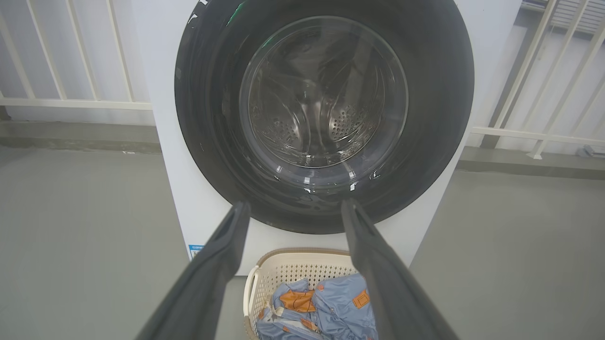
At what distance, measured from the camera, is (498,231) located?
84.4cm

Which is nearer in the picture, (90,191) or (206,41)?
(206,41)

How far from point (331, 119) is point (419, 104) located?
0.506 feet

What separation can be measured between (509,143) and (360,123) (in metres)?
1.424

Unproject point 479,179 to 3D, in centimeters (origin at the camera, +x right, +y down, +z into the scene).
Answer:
(92.5, 8.8, 119.6)

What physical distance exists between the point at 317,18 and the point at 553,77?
56.69 inches

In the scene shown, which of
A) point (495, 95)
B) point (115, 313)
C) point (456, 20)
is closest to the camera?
point (456, 20)

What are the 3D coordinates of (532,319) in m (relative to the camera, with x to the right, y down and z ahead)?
(0.586, 0.397, 0.551)

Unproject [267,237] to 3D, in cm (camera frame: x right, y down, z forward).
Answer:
(-7.6, 17.2, 53.9)

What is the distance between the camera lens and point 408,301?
66 mm

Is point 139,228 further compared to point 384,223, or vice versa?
point 139,228

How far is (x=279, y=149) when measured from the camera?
0.473 m

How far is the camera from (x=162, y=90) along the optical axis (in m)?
0.382

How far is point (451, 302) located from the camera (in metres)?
0.592

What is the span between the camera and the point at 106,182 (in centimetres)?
96.2

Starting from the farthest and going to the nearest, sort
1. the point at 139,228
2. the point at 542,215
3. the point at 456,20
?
the point at 542,215 → the point at 139,228 → the point at 456,20

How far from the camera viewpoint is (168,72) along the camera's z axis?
372 millimetres

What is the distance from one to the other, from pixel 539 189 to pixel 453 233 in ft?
2.433

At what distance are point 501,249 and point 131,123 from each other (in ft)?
5.690

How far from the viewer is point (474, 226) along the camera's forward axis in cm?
86.5

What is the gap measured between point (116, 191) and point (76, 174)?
26.2cm

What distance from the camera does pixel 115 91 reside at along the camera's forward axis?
1089 millimetres
